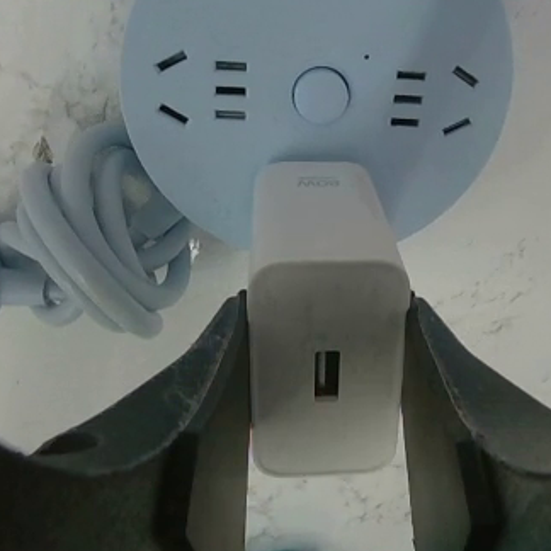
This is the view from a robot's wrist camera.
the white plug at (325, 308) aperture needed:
1.2 in
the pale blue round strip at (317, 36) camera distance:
6.4 in
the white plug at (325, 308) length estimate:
3.0 in
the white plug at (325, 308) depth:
5.2 in
